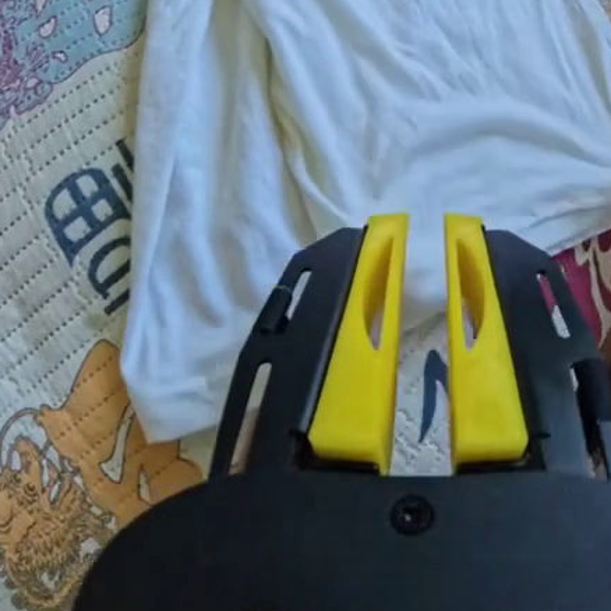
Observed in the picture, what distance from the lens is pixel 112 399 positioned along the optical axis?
180 millimetres

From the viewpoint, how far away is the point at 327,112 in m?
0.18

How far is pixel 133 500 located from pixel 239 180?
16.1 cm

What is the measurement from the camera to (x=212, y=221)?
181mm

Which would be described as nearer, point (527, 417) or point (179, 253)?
point (527, 417)

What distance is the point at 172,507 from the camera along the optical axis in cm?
6.2

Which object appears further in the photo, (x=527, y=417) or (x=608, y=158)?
(x=608, y=158)

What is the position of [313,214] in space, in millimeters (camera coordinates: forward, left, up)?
(187, -3, 43)

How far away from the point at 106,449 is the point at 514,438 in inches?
7.15

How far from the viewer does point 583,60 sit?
0.779 ft

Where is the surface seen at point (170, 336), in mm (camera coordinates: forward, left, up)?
(178, 61, -16)

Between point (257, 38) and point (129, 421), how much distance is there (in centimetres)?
20.0

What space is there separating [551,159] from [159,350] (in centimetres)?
26.7

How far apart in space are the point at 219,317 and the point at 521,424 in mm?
143

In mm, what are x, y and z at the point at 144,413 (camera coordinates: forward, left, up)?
(167, 70, -48)

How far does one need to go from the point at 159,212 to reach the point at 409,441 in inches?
6.58

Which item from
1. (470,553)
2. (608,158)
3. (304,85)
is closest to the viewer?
(470,553)

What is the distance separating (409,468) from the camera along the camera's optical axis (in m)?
0.20

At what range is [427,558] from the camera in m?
0.05

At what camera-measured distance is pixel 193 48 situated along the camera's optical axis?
17.2cm

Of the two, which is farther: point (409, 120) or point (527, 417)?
point (409, 120)

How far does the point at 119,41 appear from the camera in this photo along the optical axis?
17.3cm

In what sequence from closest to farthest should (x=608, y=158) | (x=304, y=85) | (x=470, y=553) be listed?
(x=470, y=553) < (x=304, y=85) < (x=608, y=158)
